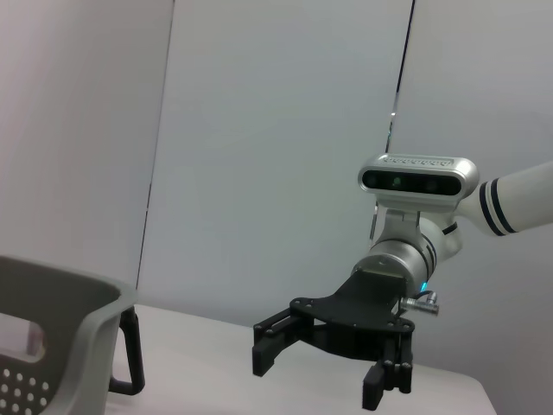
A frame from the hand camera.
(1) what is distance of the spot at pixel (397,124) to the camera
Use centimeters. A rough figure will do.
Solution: Maybe 87 cm.
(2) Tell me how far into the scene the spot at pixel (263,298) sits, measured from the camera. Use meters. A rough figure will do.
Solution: About 0.90 m.
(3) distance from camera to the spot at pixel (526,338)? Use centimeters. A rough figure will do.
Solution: Roughly 86 cm from the viewpoint.
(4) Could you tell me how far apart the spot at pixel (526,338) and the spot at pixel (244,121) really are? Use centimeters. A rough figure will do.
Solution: 58 cm or so.
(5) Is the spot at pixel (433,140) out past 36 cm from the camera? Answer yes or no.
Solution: Yes
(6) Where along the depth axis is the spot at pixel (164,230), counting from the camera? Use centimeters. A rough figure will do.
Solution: Approximately 91 cm.
